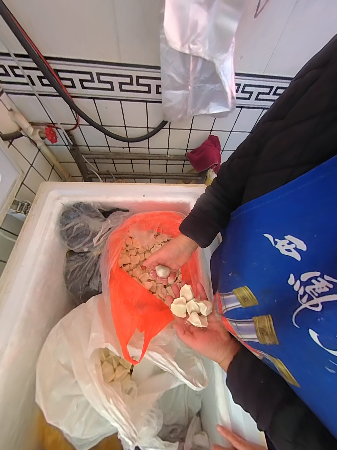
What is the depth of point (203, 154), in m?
0.634
